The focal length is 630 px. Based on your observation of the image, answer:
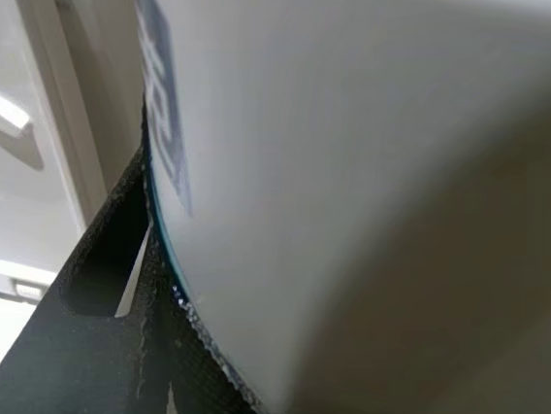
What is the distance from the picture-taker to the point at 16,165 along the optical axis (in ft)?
1.108

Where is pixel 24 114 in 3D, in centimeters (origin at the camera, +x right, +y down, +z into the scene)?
(-12.6, -4.6, 30.6)

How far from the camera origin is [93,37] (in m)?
0.294

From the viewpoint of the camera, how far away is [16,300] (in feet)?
1.453

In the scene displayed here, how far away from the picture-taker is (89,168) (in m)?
0.350

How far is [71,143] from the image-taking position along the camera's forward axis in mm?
328

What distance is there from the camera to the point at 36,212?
367mm

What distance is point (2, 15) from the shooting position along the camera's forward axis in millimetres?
263

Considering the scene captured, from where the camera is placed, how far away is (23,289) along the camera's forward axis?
43.1 centimetres

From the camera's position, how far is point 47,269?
408 mm
